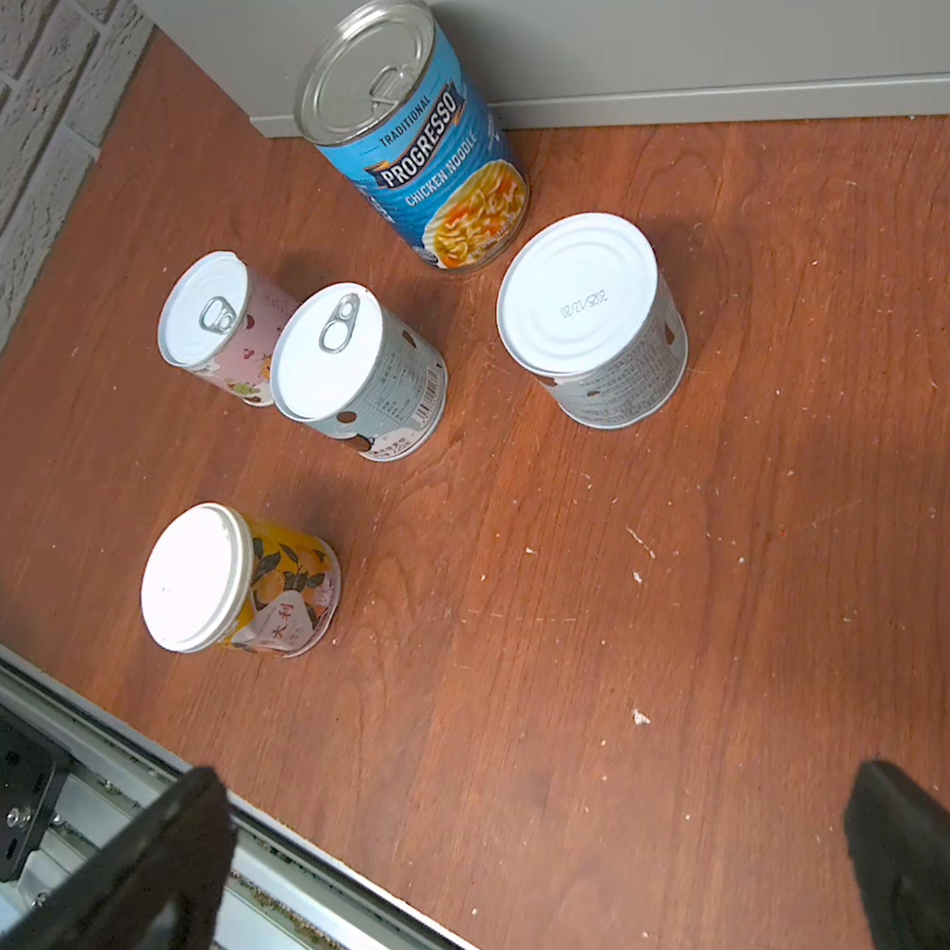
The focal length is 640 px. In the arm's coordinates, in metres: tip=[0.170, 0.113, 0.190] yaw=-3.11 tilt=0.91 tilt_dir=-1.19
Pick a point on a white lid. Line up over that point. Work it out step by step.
White lid: at (237, 582)
Spot straight below the gripper: (722, 735)
Error right in the image ≈ -0.203 m
Error up in the image ≈ 0.061 m
Image right, in the arm's axes = (cos(yaw), sin(yaw)) = (cos(-3.11), sin(-3.11)) = (-1.000, -0.032)
Image up, in the arm's axes = (-sin(yaw), cos(yaw)) = (0.032, -1.000)
Move = error right × image right + error up × image up = -0.203 × (-1.000, -0.032) + 0.061 × (0.032, -1.000) = (0.205, -0.055) m
Goal = tip + move = (0.170, 0.113) + (0.205, -0.055) = (0.375, 0.058) m
Length of the move = √(0.205² + (-0.055)²) = 0.212 m
Already lined up (within 0.02 m)? 0.212 ≥ 0.02, so no
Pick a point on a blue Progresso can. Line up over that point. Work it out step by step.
Blue Progresso can: at (413, 130)
Spot straight below the gripper: (722, 735)
Error right in the image ≈ -0.103 m
Error up in the image ≈ 0.252 m
Image right, in the arm's axes = (cos(yaw), sin(yaw)) = (cos(-3.11), sin(-3.11)) = (-1.000, -0.032)
Image up, in the arm's axes = (-sin(yaw), cos(yaw)) = (0.032, -1.000)
Move = error right × image right + error up × image up = -0.103 × (-1.000, -0.032) + 0.252 × (0.032, -1.000) = (0.111, -0.249) m
Goal = tip + move = (0.170, 0.113) + (0.111, -0.249) = (0.281, -0.136) m
Length of the move = √(0.111² + (-0.249)²) = 0.273 m
Already lined up (within 0.02 m)? 0.273 ≥ 0.02, so no
